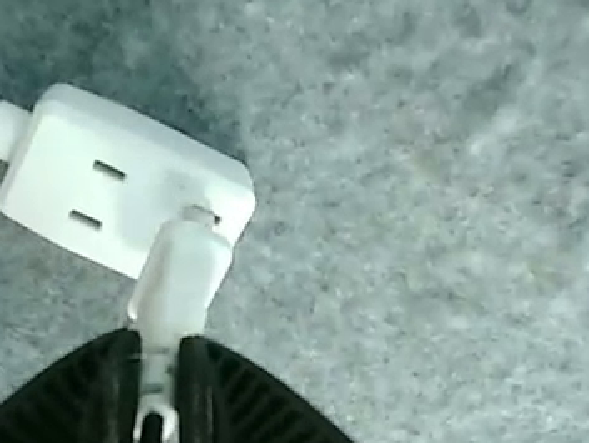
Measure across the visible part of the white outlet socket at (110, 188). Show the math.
Actual size ≈ 3.2 cm
Edges: (80, 254), (144, 116)
Apparent size = √((144 − 80)² + (254 − 116)²) = 152 px
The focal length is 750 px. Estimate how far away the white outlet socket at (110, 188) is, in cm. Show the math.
Distance = focal length × actual size ÷ apparent size = 750 × 3.2 ÷ 152 = 15.8 cm
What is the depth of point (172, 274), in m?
0.130
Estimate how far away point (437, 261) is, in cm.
17.4
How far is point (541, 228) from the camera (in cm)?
16.9
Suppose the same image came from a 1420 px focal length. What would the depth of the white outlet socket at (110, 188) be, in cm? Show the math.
Distance = focal length × actual size ÷ apparent size = 1420 × 3.2 ÷ 152 = 29.9 cm
